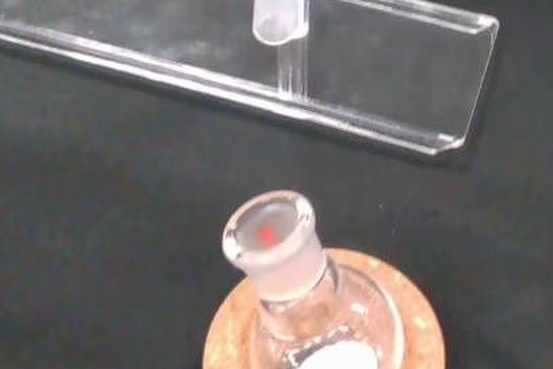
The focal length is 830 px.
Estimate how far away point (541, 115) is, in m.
0.39
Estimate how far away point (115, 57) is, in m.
0.39
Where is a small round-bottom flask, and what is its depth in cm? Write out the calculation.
Location: (327, 338)
Edge pixels: (256, 318), (383, 289)
Size in pixels = sqrt((383 - 256)^2 + (318 - 289)^2) = 130 px
Physical size: about 4.1 cm
Depth = focal length * physical size / size in pixels = 830 * 4.1 / 130 = 26.2 cm
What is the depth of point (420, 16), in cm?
43.5
